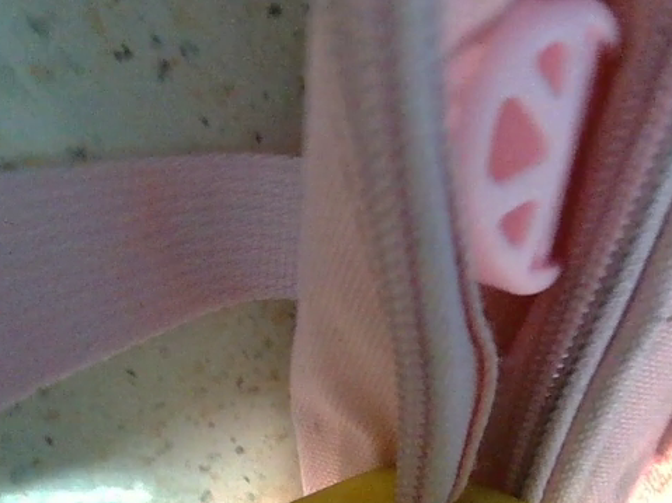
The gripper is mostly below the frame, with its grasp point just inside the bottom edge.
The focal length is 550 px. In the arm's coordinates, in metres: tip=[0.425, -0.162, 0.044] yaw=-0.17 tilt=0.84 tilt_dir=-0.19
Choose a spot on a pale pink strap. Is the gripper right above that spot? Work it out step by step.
Pale pink strap: at (83, 261)
Where the gripper would land: (311, 426)
Error right in the image ~ -0.031 m
Error up in the image ~ 0.046 m
Image right, in the arm's axes = (cos(yaw), sin(yaw)) = (cos(-0.17), sin(-0.17)) = (0.986, -0.169)
Image up, in the arm's axes = (-sin(yaw), cos(yaw)) = (0.169, 0.986)
Move = error right * image right + error up * image up = -0.031 * (0.986, -0.169) + 0.046 * (0.169, 0.986) = (-0.023, 0.051) m
Goal = tip + move = (0.425, -0.162) + (-0.023, 0.051) = (0.402, -0.111) m
Distance to move = sqrt((-0.023)**2 + 0.051**2) = 0.056 m
Lined up (within 0.02 m)? 0.056 >= 0.02, so no
